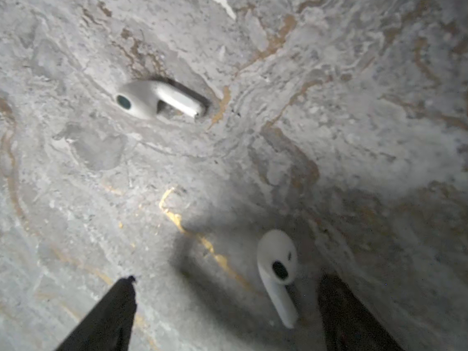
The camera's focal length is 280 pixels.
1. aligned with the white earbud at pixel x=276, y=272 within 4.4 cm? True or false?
true
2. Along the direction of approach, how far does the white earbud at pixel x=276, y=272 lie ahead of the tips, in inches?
The white earbud at pixel x=276, y=272: 0.3 in.
